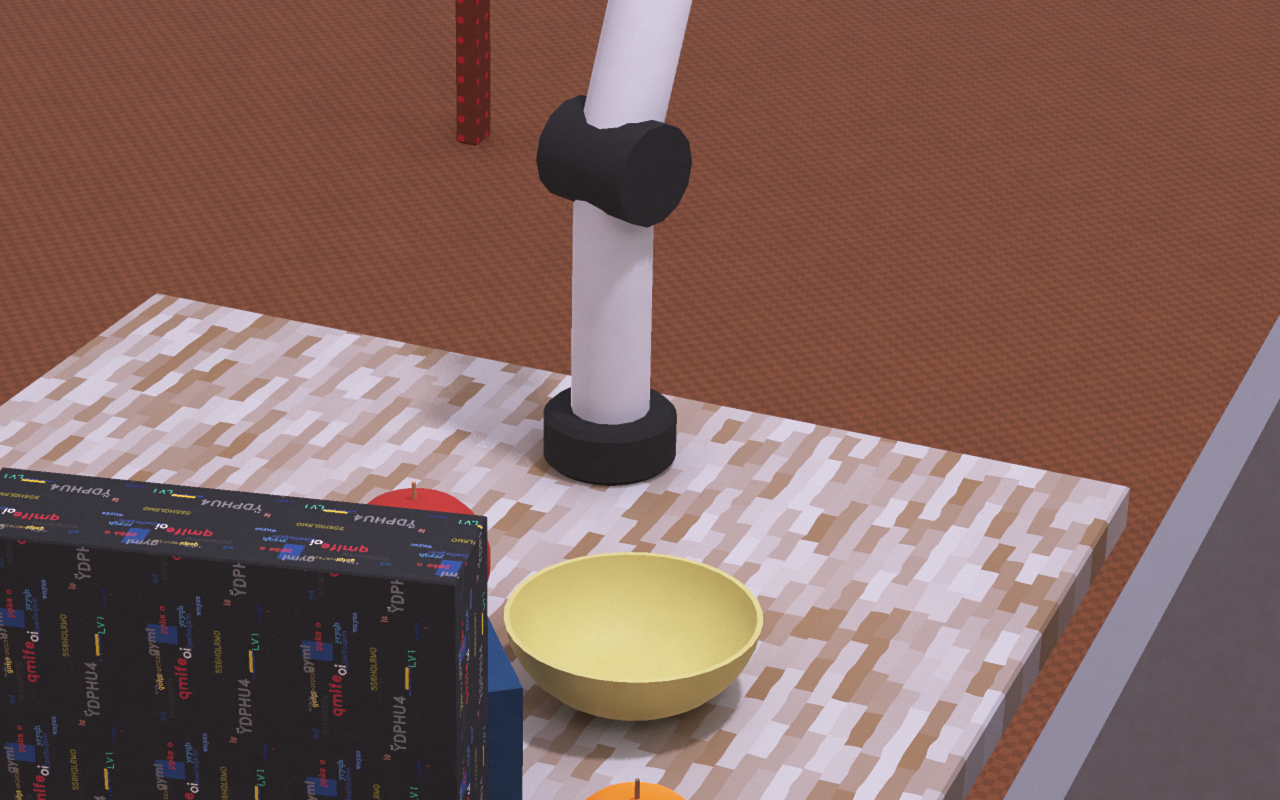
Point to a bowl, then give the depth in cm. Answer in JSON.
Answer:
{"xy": [633, 633], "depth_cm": 172.0}

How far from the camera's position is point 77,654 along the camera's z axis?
3.951ft

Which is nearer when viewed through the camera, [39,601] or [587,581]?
[39,601]

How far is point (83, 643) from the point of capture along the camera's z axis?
1201mm

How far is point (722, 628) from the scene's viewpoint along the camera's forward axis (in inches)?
66.98

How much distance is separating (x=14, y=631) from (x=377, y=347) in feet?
2.864

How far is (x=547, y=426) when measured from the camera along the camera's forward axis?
1.903m

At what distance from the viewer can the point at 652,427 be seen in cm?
189.0

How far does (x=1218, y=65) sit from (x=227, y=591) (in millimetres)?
3618

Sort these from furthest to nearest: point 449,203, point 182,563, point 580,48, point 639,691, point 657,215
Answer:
point 580,48
point 449,203
point 657,215
point 639,691
point 182,563

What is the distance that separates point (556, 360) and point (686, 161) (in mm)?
1827

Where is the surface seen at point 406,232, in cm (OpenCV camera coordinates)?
(-29.8, -21.4, 399.2)

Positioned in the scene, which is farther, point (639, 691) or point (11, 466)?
point (11, 466)

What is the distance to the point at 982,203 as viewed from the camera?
411.4 cm

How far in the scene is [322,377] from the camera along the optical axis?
202.4cm

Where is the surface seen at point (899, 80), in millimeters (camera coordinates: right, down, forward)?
(376, -462, 4526)

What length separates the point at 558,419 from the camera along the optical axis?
1.897m

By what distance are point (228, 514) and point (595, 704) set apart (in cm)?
45.0
